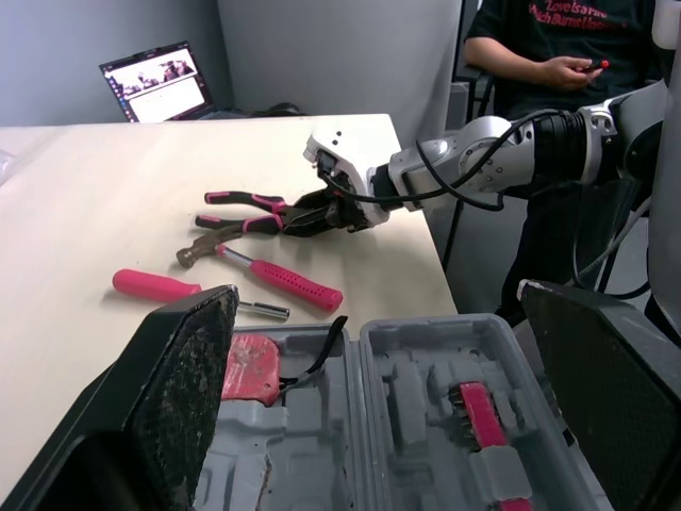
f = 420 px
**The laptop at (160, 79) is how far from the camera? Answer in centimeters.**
99

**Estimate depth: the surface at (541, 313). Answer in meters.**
0.10

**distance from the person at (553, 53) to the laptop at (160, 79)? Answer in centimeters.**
94

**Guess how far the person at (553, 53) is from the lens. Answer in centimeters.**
100

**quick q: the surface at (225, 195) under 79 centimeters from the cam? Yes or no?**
Yes.

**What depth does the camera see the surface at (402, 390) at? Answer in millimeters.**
291

